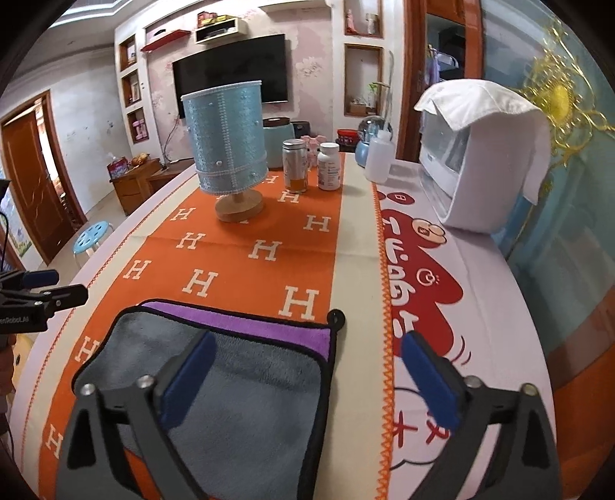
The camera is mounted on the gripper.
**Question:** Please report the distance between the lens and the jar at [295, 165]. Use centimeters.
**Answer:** That's 45.2 centimeters.

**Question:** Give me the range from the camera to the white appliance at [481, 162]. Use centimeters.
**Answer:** Its depth is about 27.9 centimeters.

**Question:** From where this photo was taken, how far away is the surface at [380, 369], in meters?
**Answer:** 0.219 meters or so.

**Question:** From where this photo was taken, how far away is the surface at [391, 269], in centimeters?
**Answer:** 32.5 centimeters.

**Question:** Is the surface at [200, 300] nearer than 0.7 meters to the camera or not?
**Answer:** yes

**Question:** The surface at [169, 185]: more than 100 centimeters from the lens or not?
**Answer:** no

